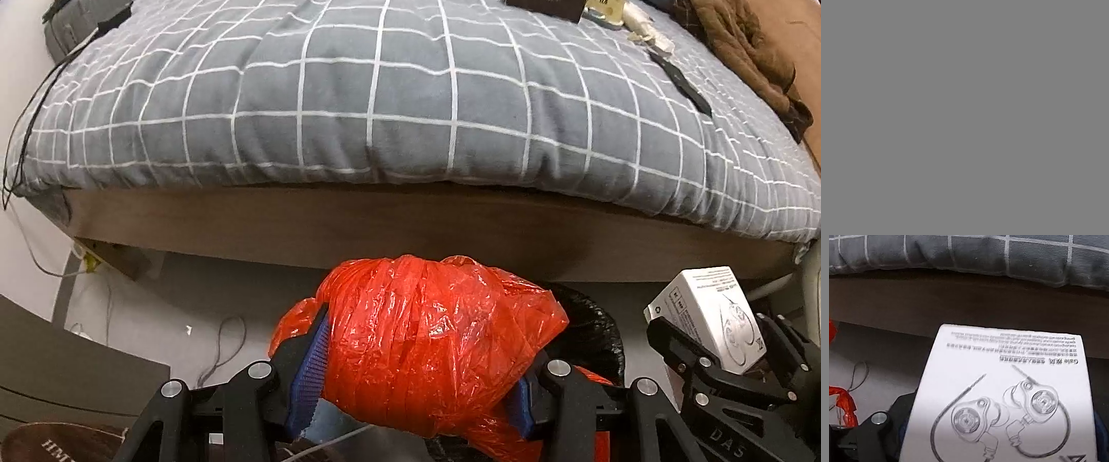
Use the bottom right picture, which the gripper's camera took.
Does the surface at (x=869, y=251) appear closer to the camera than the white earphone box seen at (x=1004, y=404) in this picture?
No.
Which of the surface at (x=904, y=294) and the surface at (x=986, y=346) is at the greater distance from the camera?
surface at (x=904, y=294)
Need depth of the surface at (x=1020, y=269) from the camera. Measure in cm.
16.6
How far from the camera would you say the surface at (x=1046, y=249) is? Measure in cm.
14.5
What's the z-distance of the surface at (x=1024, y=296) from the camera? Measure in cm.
22.6
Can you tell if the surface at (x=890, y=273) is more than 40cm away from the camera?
No.
